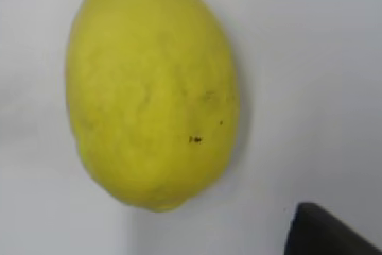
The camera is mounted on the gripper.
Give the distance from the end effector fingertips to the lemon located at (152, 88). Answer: 5.6 cm
